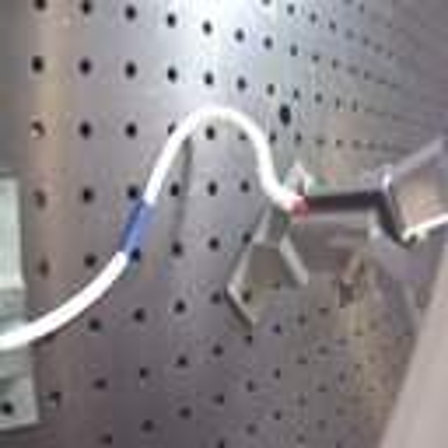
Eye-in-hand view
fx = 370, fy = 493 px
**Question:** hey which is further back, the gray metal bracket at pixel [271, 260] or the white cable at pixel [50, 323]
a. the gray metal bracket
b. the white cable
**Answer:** a.

